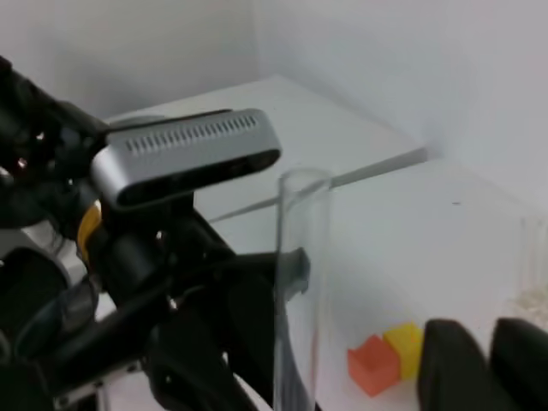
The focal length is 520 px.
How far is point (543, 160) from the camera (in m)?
0.698
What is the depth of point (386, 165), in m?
0.917
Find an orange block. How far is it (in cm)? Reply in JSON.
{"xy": [373, 364], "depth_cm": 48.6}
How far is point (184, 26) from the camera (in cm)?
140.0
